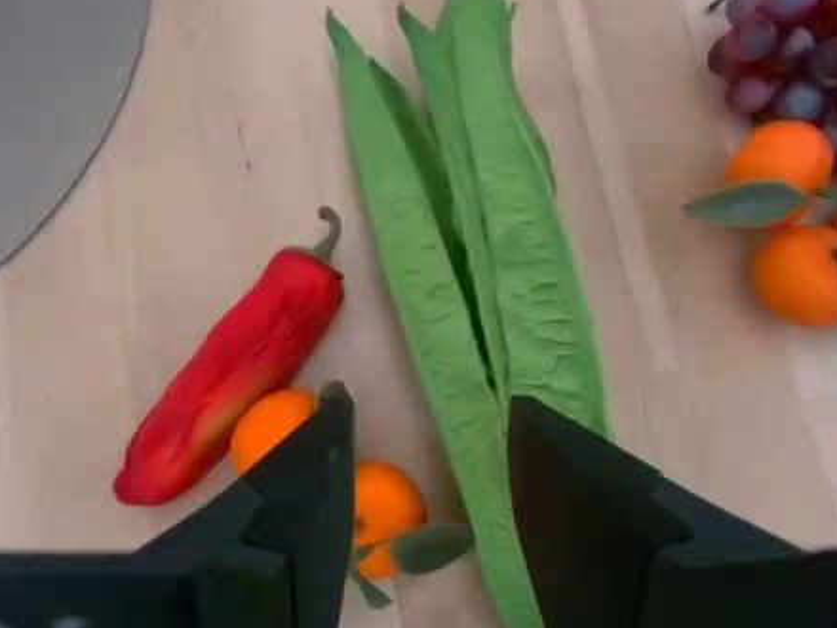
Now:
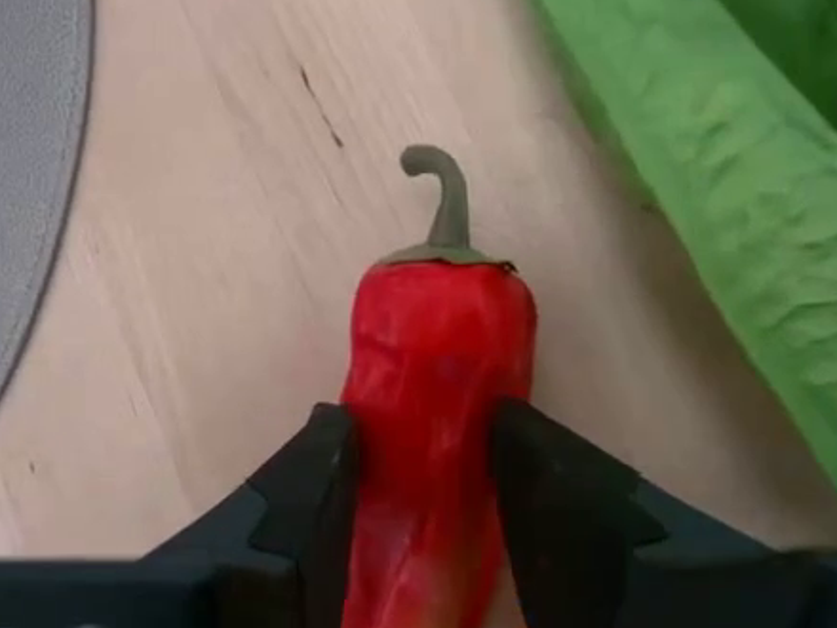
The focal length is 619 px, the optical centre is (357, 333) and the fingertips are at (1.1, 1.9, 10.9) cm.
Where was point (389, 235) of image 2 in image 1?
[265, 222]
